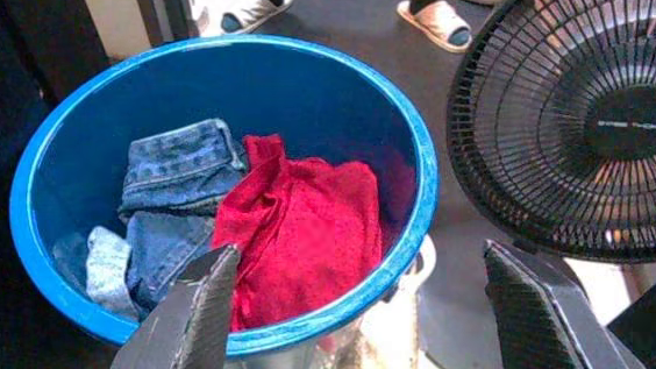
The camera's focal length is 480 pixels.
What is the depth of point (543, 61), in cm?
44.8
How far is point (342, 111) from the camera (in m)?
0.467
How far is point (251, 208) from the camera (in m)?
0.480
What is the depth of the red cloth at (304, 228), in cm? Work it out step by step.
Actual size: about 15.4 cm
Endpoints: (215, 235), (378, 223)
Size in the image = sqrt((378 - 215)^2 + (235 - 223)^2) = 163 px
Distance = focal length * actual size / size in the image = 480 * 15.4 / 163 = 45.3 cm
